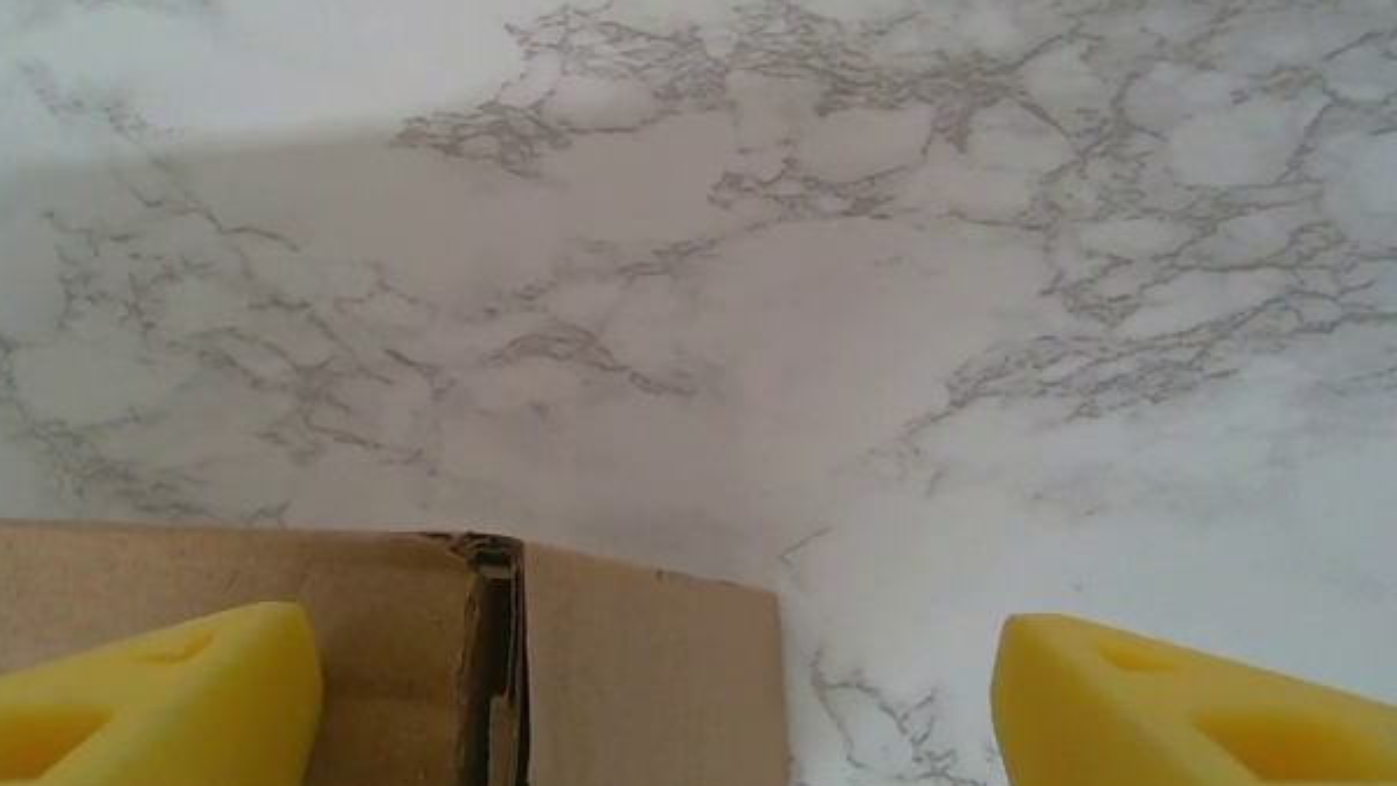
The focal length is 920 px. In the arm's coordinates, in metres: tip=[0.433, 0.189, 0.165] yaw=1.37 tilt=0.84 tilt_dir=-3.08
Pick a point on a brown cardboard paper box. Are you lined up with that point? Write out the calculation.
Brown cardboard paper box: at (539, 700)
Going straight down, the gripper lands at: (826, 657)
Gap right in the picture ≈ -0.013 m
Gap up in the picture ≈ -0.005 m
Picture right, in the arm's axes = (cos(yaw), sin(yaw)) = (cos(1.37), sin(1.37)) = (0.199, 0.980)
Picture up, in the arm's axes = (-sin(yaw), cos(yaw)) = (-0.980, 0.199)
Move = gap right · picture right + gap up · picture up = -0.013 · (0.199, 0.980) + (-0.005) · (-0.980, 0.199) = (0.002, -0.014) m
New position = tip + move = (0.433, 0.189) + (0.002, -0.014) = (0.435, 0.175) m
Distance to move = √(0.002² + (-0.014)²) = 0.014 m
Lined up (within 0.02 m)? 0.014 < 0.02, so yes
